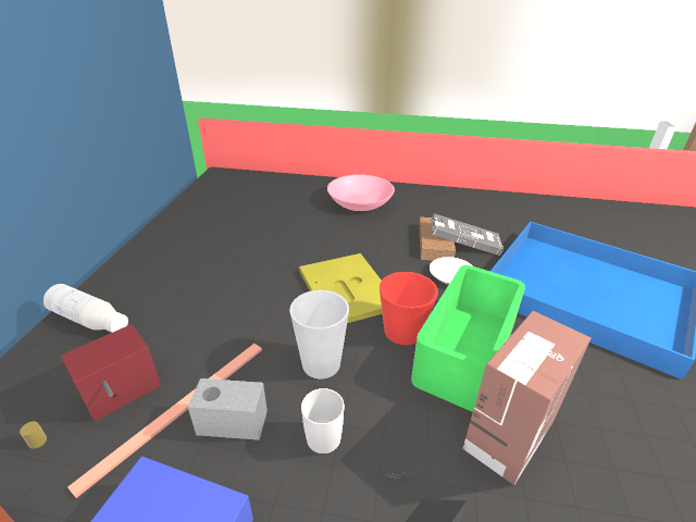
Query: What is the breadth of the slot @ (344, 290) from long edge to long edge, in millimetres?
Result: 17
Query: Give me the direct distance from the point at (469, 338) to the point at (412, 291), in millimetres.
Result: 109
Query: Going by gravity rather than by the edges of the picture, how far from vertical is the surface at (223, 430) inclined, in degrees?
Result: 0
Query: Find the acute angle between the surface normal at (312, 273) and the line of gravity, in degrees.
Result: 0
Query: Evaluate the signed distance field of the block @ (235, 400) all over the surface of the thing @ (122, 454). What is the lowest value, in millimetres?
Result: 17
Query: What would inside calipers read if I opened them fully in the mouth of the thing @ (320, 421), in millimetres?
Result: 46
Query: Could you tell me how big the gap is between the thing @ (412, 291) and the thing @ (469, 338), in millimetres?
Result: 5
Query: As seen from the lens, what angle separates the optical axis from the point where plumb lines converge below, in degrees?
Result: 55
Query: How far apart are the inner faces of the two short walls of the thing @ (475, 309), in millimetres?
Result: 181
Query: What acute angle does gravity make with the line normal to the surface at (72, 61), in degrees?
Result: 90
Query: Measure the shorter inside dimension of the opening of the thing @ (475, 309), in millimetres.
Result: 82
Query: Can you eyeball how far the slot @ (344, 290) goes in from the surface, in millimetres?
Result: 6
